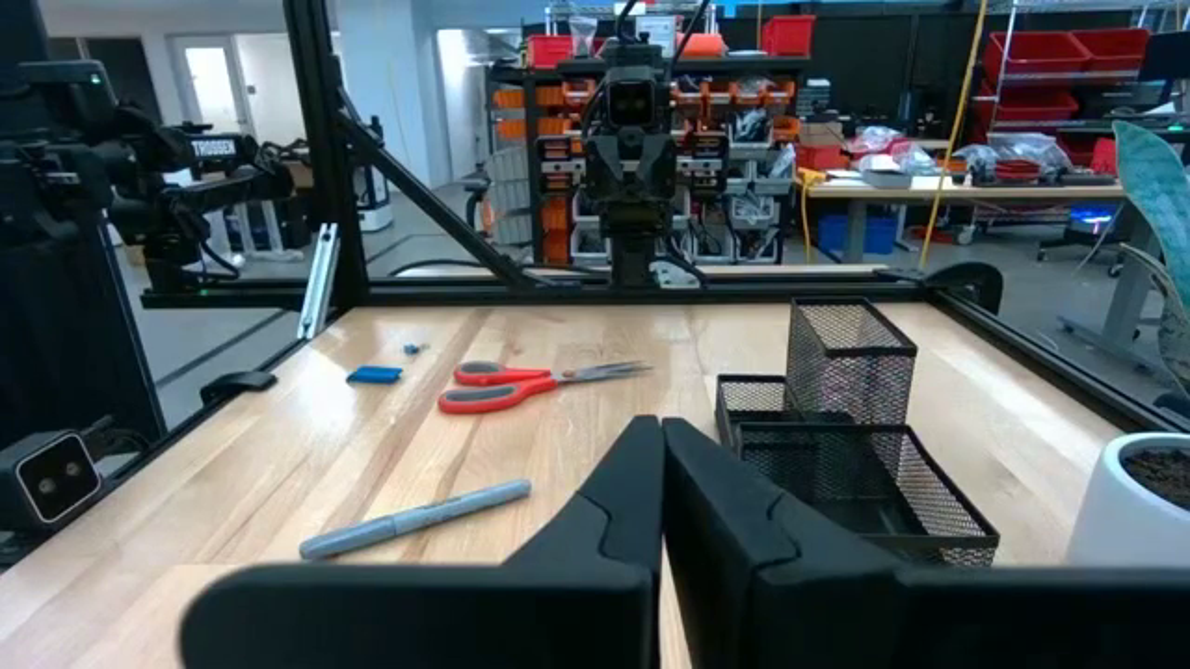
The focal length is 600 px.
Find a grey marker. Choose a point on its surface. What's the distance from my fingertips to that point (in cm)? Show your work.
Where the fingertips would meet: pixel (656, 439), depth ≈ 10.9 cm
Grey marker: pixel (382, 528), depth ≈ 34.8 cm
Forward = object depth − fingertip depth = 34.8 − 10.9 = 23.9 cm
Right of the fingertips ≈ -13.7 cm
Down from the fingertips ≈ 9.3 cm
Straight-line distance = √(forward² + right² + down²) = √(23.9² + (-13.7)² + 9.3²) = 29.1 cm
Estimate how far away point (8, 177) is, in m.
0.605
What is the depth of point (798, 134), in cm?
241.3
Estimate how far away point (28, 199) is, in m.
0.620
